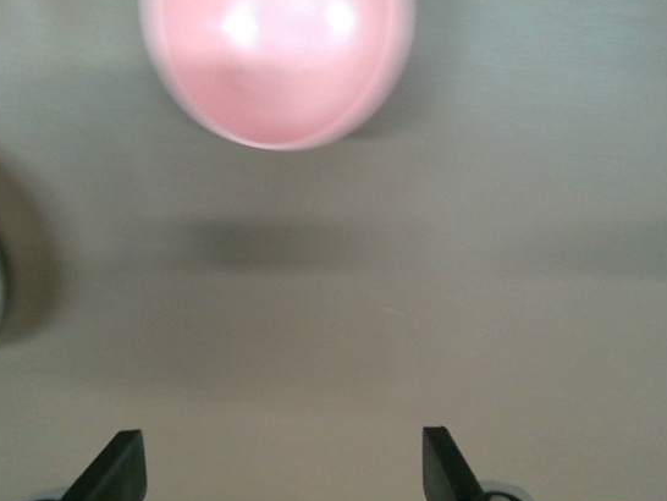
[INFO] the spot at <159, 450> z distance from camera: 43.3 cm.
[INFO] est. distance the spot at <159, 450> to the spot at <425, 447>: 37.1 cm.
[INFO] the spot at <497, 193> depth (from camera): 31.5 cm.
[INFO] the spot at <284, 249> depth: 34.6 cm.
